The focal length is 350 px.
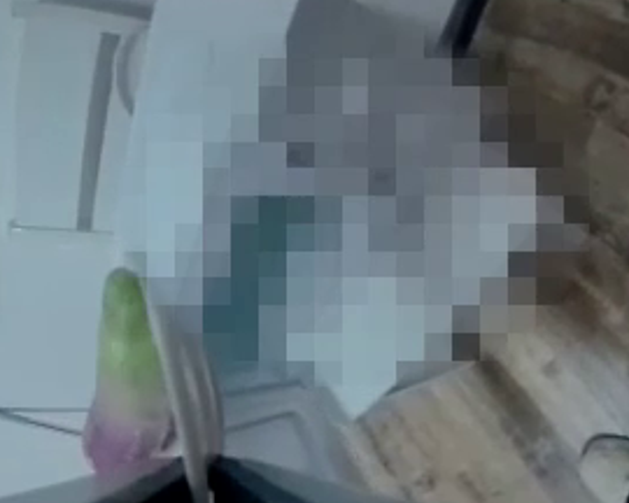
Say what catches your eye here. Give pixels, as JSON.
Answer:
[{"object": "plate", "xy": [189, 383]}]

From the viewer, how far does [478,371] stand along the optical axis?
29.57 inches

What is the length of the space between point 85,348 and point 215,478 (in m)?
0.755

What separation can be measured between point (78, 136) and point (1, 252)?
0.848 feet

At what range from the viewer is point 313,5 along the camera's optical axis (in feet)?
0.576

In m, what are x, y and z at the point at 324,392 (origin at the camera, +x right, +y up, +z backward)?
(0.021, -0.200, -0.490)

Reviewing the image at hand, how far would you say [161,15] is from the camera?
12.70 inches

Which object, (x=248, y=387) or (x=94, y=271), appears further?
(x=94, y=271)

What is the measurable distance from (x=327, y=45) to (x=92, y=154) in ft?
1.338

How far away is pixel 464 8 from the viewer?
0.698m

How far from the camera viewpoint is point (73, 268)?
0.537m

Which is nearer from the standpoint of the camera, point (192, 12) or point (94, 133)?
point (192, 12)

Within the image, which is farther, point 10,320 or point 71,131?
point 10,320

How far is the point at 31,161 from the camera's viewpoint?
38.8cm

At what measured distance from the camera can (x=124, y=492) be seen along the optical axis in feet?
0.224

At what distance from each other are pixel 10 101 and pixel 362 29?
1.513 ft

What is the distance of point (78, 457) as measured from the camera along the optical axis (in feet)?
2.905

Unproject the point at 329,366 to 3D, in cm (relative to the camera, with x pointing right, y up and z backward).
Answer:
(2.4, -15.6, -47.3)
